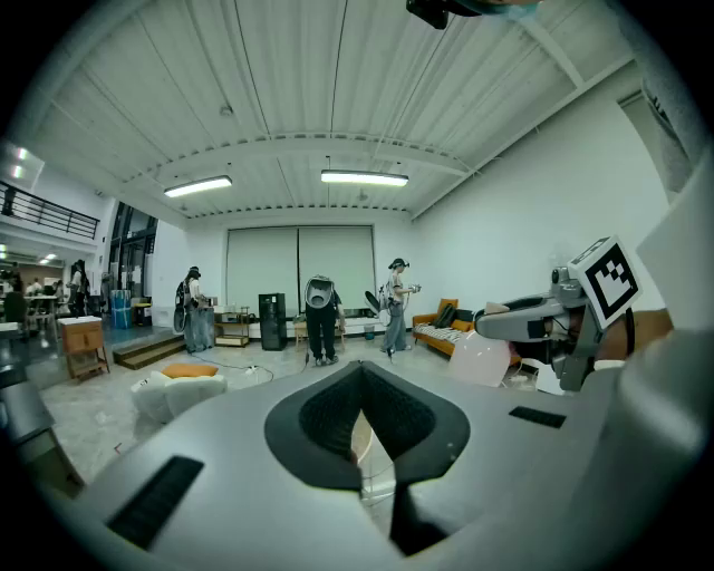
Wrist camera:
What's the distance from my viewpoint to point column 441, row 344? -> 2.33 meters
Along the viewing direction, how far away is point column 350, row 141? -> 1.75 meters
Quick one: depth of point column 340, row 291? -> 3.91 meters
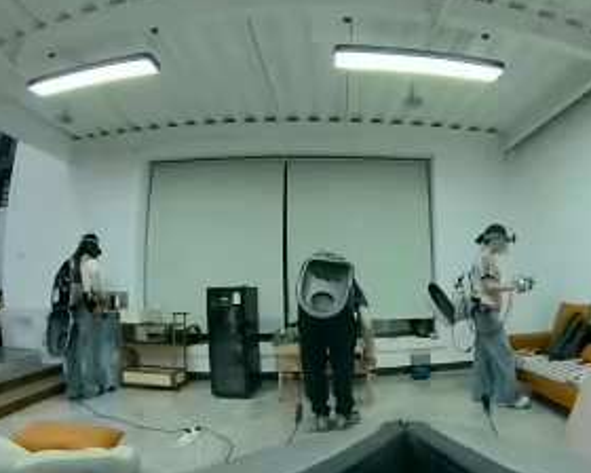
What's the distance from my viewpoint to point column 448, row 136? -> 3.61 meters
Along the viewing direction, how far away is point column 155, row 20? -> 2.04 meters
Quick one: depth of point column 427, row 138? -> 3.65 meters
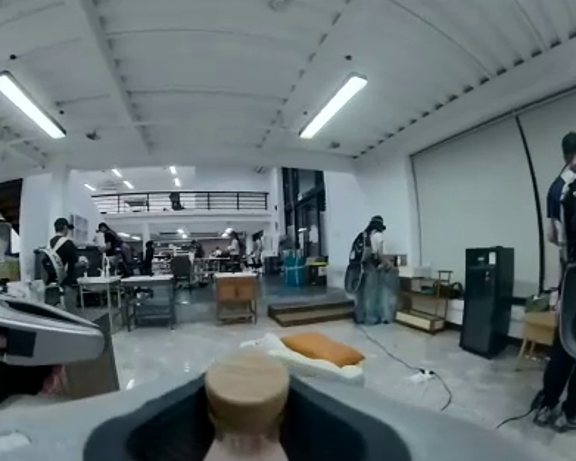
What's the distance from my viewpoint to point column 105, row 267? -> 2.69 meters
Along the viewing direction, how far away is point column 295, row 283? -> 5.55 meters
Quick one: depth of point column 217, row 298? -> 3.14 meters
